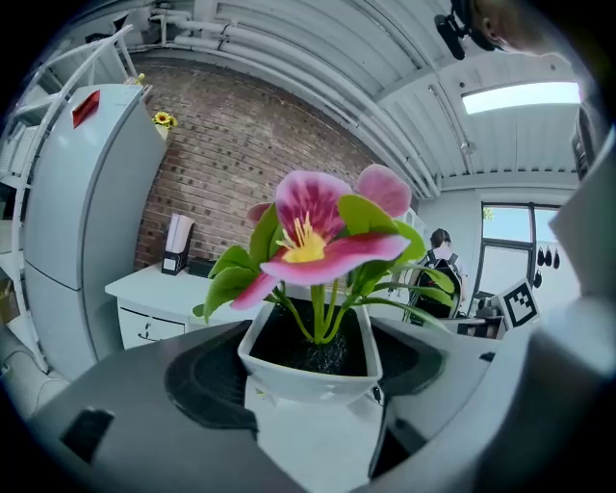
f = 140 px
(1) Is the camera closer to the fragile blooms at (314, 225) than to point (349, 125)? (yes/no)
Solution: Yes
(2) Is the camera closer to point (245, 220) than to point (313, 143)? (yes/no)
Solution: Yes
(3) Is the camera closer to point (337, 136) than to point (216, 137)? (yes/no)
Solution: No
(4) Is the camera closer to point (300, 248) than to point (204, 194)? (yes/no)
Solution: Yes
